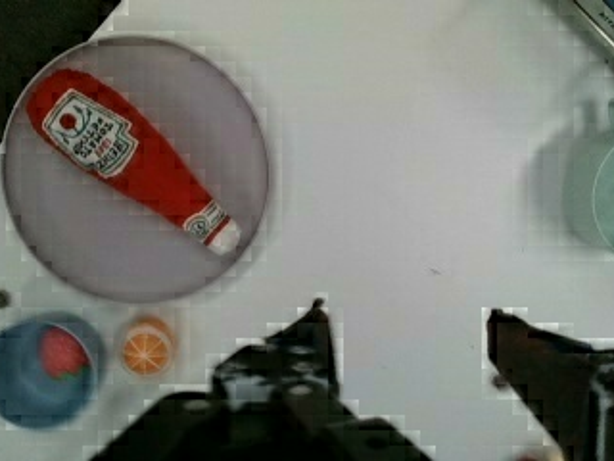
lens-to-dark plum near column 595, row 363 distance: not in view
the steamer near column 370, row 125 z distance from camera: can't see any steamer
